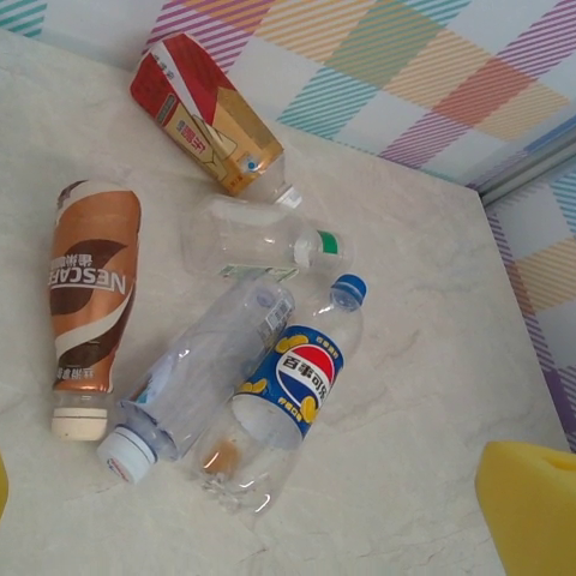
Question: find the forward offset of the brown bottle near (93, 275) from the fingertips along the gripper's pointing direction
1. 27.7 centimeters 2. 9.7 centimeters 3. 19.5 centimeters 4. 13.8 centimeters
Answer: 3. 19.5 centimeters

Question: The gripper needs to line up with the blue-labelled bottle near (245, 456); what side-to-side move does that take, in centimetres?
Answer: right: 0.6 centimeters

Question: How far in front of the tool tip does the blue-labelled bottle near (245, 456) sit along the gripper's axis, ignoring sideways offset?
1. 28.6 centimeters 2. 9.3 centimeters 3. 13.5 centimeters 4. 19.7 centimeters
Answer: 4. 19.7 centimeters

Question: On which side, left or right, of the fingers is the blue Pepsi label?
1. left 2. right
Answer: 2. right

